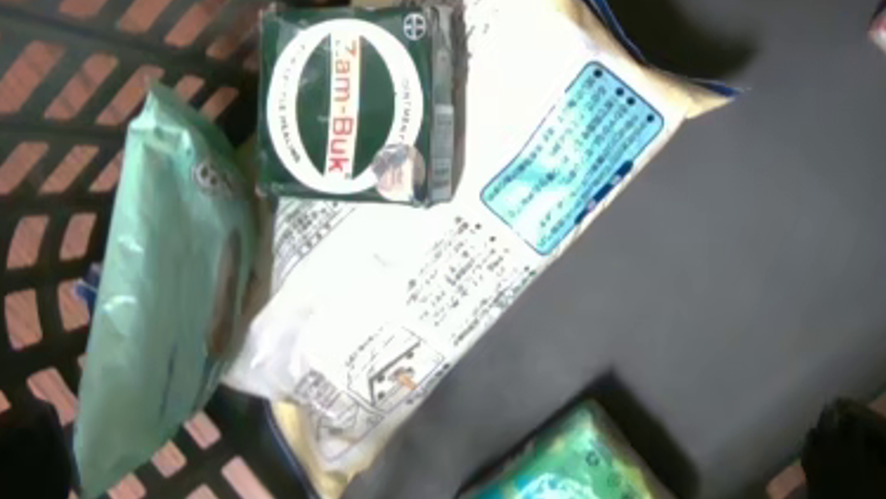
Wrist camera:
Robot, is the green packet at (357, 65) under 7cm from your finger tips?
no
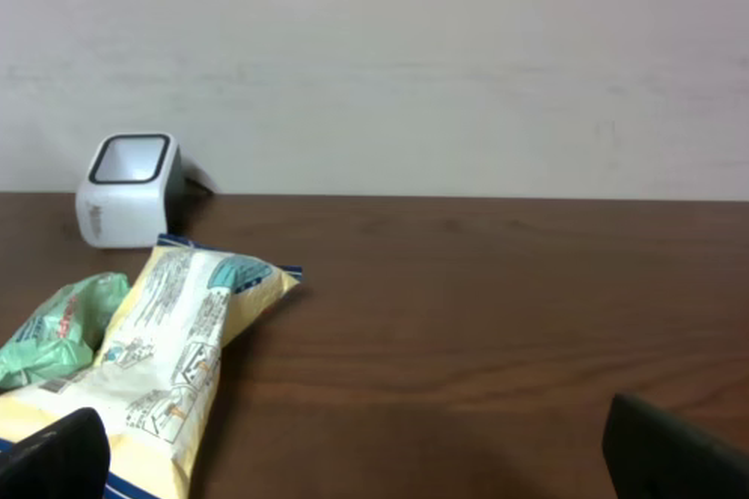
Robot, is the packet at (204, 288) under 20cm from your finger tips?
no
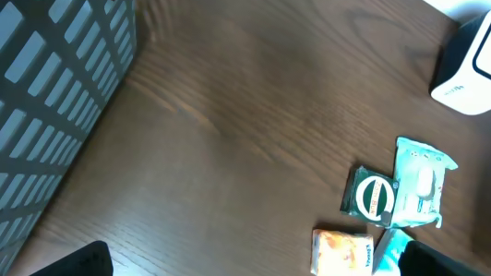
Robot, is the packet at (422, 162) under 50cm from your finger tips?
yes
